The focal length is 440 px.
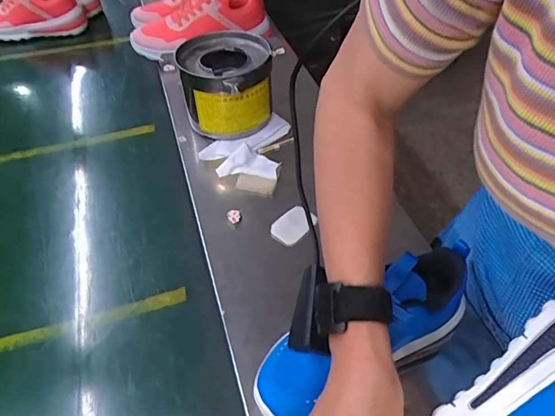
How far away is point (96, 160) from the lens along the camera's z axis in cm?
68.9

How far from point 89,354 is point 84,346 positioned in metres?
0.01

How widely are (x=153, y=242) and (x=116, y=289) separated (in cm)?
7.6

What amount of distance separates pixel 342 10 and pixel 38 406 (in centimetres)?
165.9

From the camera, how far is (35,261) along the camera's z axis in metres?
0.56

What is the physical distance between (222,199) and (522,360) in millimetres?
402

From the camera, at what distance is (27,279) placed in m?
0.54

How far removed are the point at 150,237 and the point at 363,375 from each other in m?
0.38

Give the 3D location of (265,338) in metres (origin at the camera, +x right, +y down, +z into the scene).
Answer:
(-0.012, 0.134, 0.453)

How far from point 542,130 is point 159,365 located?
0.42 m

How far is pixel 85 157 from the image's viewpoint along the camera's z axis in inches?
27.41

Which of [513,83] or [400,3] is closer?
[513,83]

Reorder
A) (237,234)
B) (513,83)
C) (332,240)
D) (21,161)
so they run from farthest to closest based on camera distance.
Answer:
(21,161), (237,234), (332,240), (513,83)

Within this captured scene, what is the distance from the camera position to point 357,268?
30.8 centimetres

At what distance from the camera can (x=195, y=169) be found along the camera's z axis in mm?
641

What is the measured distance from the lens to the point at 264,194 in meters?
0.61

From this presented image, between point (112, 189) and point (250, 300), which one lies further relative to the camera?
point (112, 189)

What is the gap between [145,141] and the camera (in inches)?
28.74

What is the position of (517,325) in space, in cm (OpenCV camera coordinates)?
(21.4, 10.4, 39.1)

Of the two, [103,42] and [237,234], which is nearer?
[237,234]

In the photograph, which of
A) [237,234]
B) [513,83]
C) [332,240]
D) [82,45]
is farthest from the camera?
[82,45]

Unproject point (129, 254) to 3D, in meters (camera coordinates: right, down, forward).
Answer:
(-0.192, 0.060, 0.570)

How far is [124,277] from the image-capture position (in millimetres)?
542
